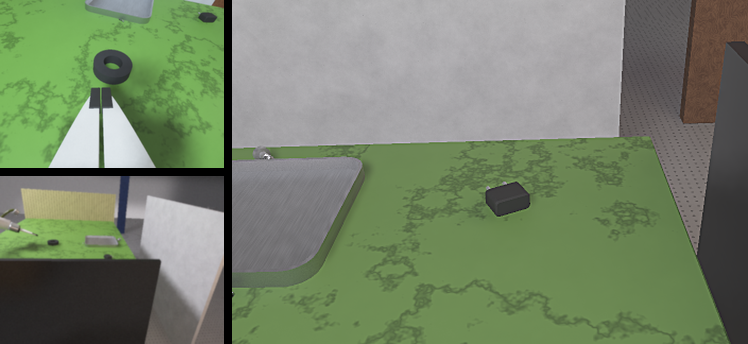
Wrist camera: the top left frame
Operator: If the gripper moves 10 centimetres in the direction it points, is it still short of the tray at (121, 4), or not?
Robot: Yes.
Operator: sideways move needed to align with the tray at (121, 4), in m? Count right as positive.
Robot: 0.071
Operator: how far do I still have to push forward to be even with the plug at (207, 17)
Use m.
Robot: 0.285
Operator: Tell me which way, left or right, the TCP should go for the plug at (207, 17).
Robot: right
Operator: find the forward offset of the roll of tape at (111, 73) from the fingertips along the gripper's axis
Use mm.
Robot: 62
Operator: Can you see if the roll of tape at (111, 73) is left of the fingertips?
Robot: No.
